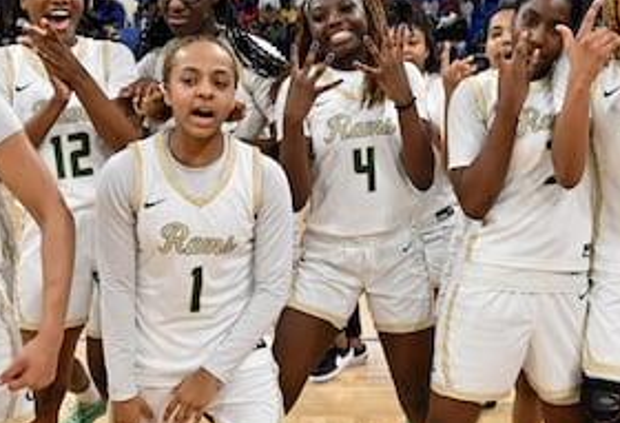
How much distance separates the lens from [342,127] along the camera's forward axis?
2928mm

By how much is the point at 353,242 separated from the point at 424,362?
16.8 inches

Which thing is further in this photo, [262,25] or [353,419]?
[262,25]

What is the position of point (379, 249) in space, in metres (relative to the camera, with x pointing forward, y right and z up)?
(2.91, 0.21, -0.11)

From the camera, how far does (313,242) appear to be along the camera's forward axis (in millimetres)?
2976

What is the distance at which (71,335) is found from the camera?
3062mm

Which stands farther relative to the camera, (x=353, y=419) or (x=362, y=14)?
(x=353, y=419)

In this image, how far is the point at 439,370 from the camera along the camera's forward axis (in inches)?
103

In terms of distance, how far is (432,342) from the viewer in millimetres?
2940

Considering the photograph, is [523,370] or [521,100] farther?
[523,370]

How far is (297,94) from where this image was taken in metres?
2.70

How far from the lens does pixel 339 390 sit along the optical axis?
4.84m

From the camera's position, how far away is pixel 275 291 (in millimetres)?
2596

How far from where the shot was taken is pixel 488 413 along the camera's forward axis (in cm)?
449

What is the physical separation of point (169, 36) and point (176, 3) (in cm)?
46

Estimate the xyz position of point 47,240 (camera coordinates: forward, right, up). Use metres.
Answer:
(2.24, -0.60, -0.07)

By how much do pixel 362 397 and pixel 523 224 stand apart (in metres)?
2.36

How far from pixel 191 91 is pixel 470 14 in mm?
20230

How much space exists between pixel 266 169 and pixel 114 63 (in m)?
0.87

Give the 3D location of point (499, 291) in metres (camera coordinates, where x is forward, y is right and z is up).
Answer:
(2.57, 0.50, -0.21)

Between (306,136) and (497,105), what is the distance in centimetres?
67

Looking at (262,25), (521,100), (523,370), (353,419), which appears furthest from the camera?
(262,25)

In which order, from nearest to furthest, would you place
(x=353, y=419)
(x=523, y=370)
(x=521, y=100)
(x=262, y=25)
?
(x=521, y=100) < (x=523, y=370) < (x=353, y=419) < (x=262, y=25)
